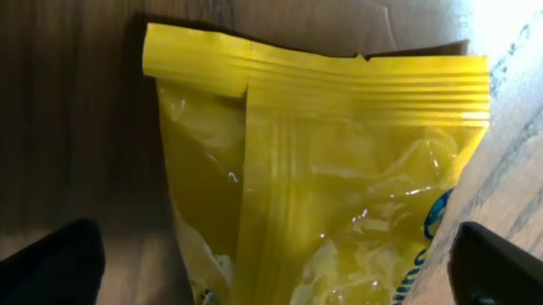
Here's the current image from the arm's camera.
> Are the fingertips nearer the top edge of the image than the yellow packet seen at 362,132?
no
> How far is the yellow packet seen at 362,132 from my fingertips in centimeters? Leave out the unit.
3.8
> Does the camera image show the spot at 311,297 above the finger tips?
no
